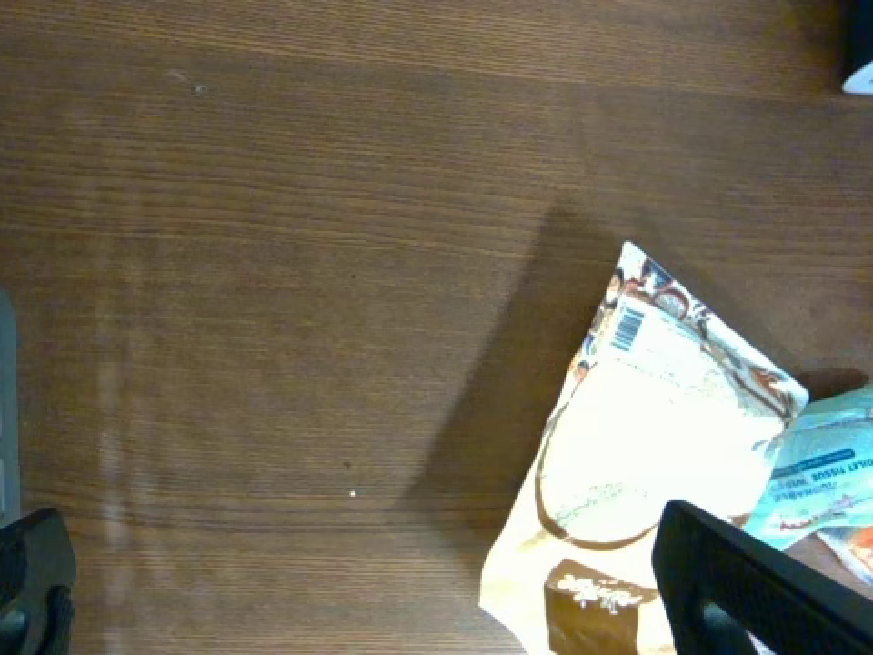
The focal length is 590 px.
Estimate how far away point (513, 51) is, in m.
0.340
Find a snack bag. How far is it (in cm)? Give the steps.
Location: (679, 403)
Edges: (544, 431), (732, 516)
Size in the image = √((732 - 544)² + (516 - 431)²) = 206 px
Actual size ≈ 11.3 cm
Distance = focal length × actual size / size in the image = 590 × 11.3 / 206 = 32.4 cm
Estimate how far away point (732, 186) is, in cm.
35.1
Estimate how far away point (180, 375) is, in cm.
32.8
